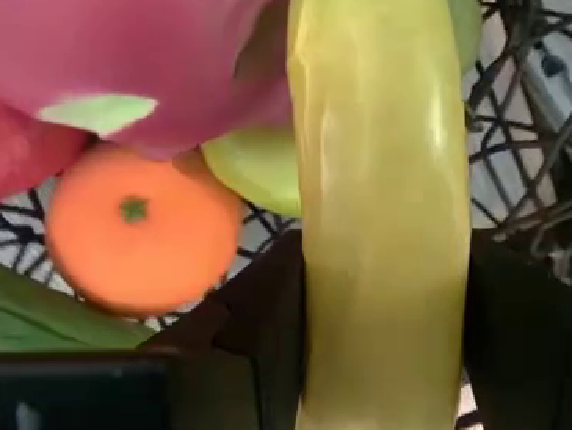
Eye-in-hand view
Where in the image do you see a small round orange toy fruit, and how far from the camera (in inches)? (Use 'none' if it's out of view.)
(140, 228), 7.3 inches
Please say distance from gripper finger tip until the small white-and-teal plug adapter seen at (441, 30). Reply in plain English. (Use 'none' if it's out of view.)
none
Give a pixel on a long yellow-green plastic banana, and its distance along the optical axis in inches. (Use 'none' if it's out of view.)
(381, 174), 3.3 inches
